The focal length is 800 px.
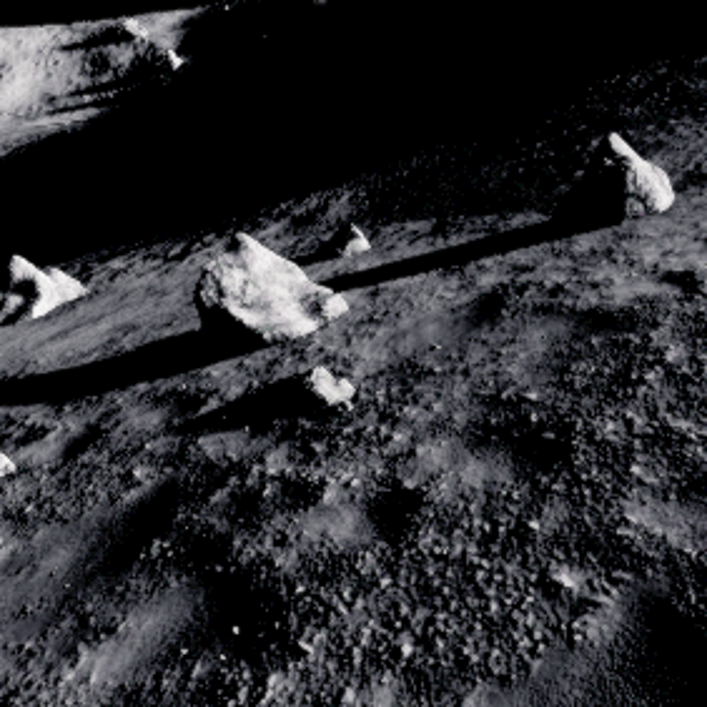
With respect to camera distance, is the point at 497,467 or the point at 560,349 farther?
the point at 560,349

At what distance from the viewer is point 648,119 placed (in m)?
16.9

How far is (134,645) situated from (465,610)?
75.2 inches

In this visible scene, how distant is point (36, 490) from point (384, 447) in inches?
122

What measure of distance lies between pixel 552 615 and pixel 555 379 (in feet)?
9.17

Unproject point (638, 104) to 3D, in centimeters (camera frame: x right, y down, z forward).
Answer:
(635, -539, 1834)

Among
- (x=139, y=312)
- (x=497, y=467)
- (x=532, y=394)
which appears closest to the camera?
(x=497, y=467)

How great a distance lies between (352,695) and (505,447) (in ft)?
7.53

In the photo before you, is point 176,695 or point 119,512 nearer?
point 176,695

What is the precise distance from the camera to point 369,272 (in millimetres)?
12172

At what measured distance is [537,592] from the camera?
378cm

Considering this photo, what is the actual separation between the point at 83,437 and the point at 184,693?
4.68 m

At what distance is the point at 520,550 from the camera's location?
4168 millimetres

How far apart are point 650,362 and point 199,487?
3.52 meters

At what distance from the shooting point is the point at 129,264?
2152cm

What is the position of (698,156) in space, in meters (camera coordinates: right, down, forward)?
(5.74, -3.22, 13.46)

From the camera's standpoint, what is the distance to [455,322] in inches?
323

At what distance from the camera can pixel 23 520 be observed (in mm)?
6567

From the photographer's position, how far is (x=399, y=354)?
7826 millimetres

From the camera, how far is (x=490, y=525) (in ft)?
14.8

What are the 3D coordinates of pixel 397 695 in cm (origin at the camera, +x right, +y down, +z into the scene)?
(19, 155, 344)

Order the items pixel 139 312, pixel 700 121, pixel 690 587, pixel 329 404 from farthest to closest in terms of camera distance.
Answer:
pixel 700 121, pixel 139 312, pixel 329 404, pixel 690 587
